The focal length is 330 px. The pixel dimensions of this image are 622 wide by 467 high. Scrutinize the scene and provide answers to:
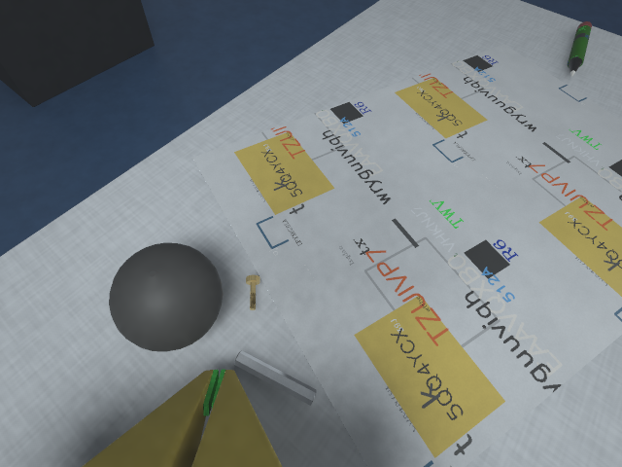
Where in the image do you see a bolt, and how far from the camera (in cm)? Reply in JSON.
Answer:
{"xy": [253, 283], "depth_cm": 16.6}

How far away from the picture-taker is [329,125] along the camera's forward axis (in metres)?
0.238

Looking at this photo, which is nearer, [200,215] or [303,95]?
[200,215]

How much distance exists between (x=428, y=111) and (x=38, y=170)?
122.4 centimetres

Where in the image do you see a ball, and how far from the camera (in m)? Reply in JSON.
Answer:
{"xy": [165, 297], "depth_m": 0.119}

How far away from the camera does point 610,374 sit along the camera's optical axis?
16.7cm

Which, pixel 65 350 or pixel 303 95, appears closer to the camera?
pixel 65 350

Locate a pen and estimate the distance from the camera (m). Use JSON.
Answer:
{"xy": [579, 47], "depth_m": 0.301}

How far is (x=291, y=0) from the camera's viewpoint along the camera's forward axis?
168.8cm

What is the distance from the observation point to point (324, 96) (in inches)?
10.01

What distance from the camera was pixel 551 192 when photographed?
0.224 meters

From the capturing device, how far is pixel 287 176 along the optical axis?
210 millimetres

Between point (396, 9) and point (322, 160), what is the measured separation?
219mm

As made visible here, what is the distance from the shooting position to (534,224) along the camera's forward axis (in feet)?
0.686

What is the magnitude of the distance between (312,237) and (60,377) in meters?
0.136

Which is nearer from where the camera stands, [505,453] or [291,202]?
[505,453]

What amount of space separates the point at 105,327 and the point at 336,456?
0.119 m

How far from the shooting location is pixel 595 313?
0.182 metres

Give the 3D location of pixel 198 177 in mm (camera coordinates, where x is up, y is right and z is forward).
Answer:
(35, -71, 203)

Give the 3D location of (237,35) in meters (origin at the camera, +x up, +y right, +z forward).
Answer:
(0.901, -0.338, 1.487)
